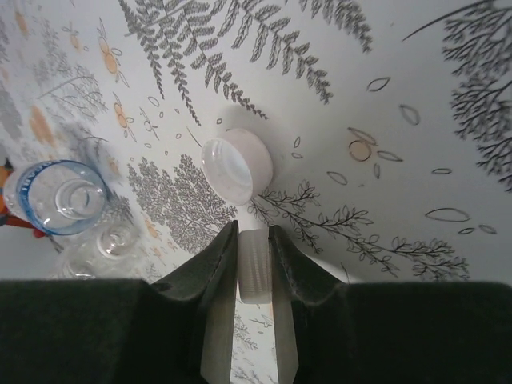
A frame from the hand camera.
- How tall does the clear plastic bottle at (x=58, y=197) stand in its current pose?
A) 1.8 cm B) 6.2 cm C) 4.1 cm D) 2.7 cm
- B)
